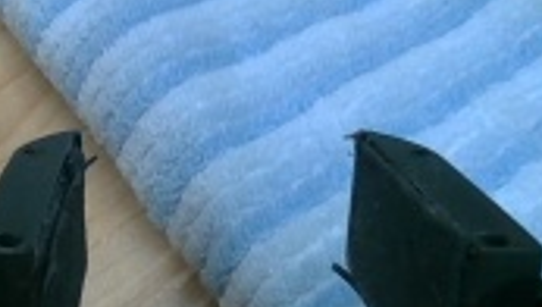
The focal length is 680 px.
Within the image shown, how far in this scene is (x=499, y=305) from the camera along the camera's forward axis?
7.7 centimetres

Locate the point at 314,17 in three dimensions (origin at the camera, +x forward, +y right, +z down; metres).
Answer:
(0.170, 0.010, -0.033)

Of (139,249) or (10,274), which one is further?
(139,249)

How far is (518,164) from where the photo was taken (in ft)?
0.519

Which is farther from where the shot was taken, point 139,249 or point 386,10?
point 386,10

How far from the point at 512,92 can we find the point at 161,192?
0.279 feet

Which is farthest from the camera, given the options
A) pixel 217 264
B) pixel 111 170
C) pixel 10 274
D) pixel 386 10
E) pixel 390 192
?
pixel 386 10

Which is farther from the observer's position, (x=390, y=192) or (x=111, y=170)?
(x=111, y=170)

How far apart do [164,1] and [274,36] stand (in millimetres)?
27

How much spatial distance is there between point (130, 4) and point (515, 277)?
0.360 feet

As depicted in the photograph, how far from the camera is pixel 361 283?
0.385 feet

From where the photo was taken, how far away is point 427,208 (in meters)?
0.083

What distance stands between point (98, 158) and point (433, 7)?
0.300 feet

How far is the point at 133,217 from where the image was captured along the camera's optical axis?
0.486 feet

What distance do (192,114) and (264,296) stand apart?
41mm

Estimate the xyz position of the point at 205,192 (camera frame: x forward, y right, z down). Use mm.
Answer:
(137, -14, 8)

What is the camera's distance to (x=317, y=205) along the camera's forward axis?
0.460 feet

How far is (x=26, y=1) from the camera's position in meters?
0.159

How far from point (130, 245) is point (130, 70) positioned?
0.038 m

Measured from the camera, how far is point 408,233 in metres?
0.088

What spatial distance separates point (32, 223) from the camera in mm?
73

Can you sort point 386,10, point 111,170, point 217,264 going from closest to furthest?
point 217,264 < point 111,170 < point 386,10

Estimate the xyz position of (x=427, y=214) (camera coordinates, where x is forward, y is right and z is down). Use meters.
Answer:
(0.083, 0.018, 0.007)
